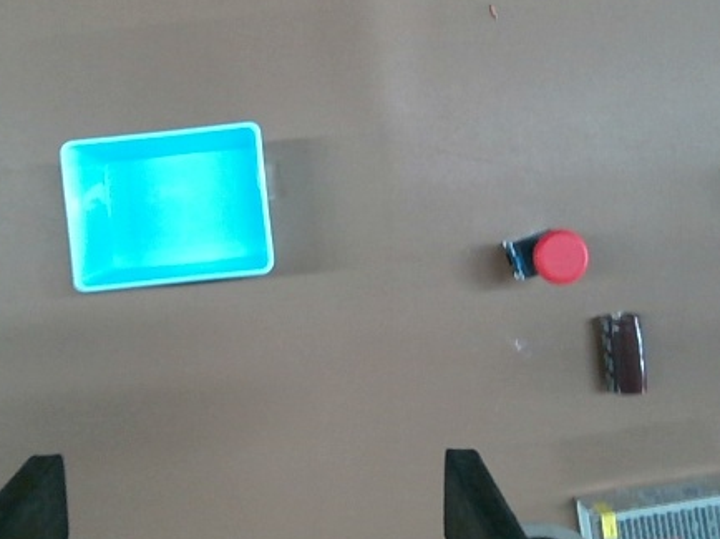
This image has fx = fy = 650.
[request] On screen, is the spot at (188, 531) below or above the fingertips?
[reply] below
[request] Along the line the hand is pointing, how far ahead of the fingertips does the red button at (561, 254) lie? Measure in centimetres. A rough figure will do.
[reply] 29 centimetres
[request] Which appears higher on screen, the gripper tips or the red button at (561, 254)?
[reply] the red button at (561, 254)
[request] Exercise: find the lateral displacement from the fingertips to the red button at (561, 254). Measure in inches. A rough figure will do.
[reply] right by 8 inches
